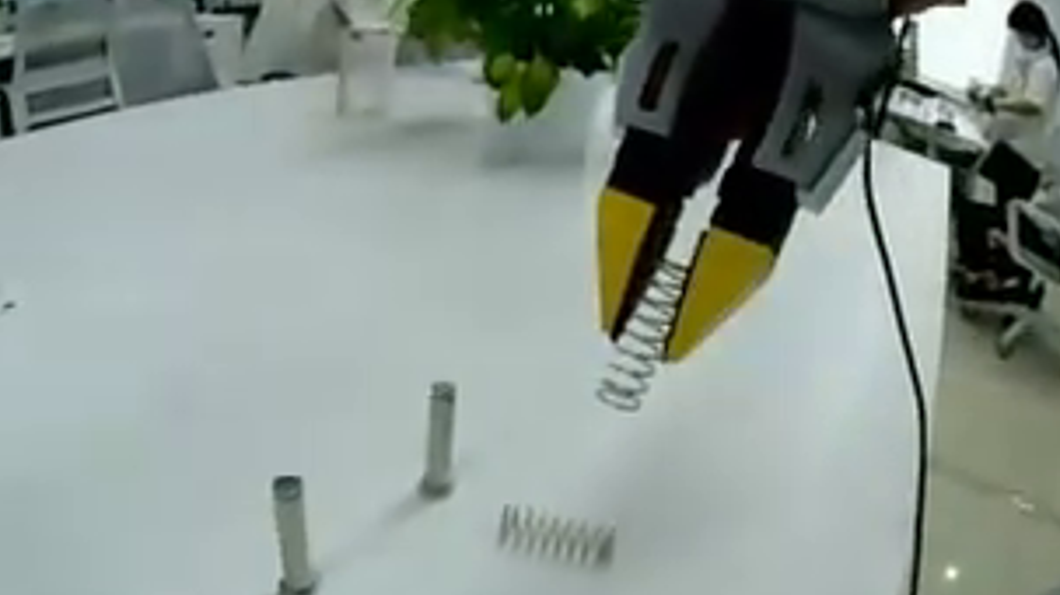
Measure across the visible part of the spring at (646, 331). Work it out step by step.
Actual size ≈ 5.2 cm
Opposite edges: (618, 406), (675, 259)
Size in pixels = √((675 − 618)² + (406 − 259)²) = 158 px
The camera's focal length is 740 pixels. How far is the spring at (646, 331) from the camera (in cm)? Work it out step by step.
Distance = focal length × actual size / size in pixels = 740 × 5.2 / 158 = 24.4 cm
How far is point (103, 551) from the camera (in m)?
0.287
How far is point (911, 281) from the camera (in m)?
0.726
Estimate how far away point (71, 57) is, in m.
2.277
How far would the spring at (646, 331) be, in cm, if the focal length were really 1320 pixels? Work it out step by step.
Distance = focal length × actual size / size in pixels = 1320 × 5.2 / 158 = 43.4 cm
